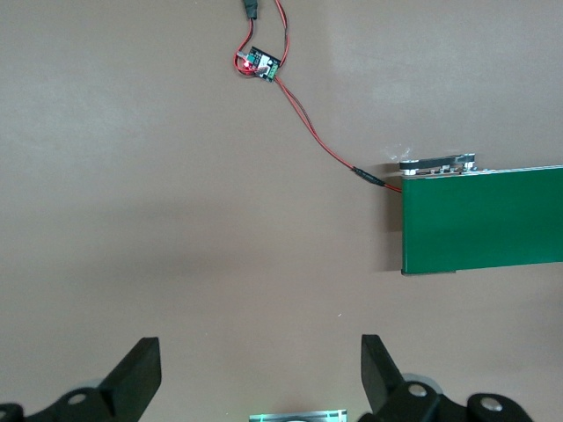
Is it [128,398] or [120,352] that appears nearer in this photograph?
[128,398]

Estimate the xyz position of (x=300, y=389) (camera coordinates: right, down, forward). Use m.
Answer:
(0.031, 0.340, 0.659)

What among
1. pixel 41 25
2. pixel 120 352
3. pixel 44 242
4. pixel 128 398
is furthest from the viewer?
pixel 120 352

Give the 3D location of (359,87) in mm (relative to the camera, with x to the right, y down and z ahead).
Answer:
(117, -199, 532)

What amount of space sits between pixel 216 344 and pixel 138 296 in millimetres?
168

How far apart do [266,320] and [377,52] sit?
489 mm

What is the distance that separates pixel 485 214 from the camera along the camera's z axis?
0.505m

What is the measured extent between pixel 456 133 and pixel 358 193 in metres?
0.184

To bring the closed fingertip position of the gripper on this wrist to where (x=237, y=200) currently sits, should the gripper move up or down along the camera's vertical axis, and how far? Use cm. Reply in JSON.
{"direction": "up", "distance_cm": 8.7}

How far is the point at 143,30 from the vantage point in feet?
1.684

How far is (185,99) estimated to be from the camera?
1.759 feet

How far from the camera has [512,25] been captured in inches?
20.08

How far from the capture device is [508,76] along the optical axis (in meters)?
0.526

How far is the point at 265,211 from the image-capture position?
1.895 feet

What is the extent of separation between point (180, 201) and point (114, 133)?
151 mm

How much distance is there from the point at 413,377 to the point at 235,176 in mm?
505

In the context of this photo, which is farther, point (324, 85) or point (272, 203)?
point (272, 203)

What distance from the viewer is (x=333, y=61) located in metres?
0.523

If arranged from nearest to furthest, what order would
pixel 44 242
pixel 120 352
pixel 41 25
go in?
pixel 41 25
pixel 44 242
pixel 120 352

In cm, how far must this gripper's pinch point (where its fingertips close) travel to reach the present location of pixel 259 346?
50.9

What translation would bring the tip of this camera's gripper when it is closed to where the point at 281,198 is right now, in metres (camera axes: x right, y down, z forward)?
(0.005, -0.090, 0.408)

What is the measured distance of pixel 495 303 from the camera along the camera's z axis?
0.616 m

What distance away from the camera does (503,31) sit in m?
0.512

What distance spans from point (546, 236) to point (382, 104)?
0.320m

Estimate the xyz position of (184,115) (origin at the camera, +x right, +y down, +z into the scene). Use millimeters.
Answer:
(-159, -158, 542)

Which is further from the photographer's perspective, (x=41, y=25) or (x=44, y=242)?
(x=44, y=242)

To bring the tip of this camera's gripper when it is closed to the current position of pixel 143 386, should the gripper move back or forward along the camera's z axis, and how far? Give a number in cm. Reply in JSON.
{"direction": "back", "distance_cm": 3.2}
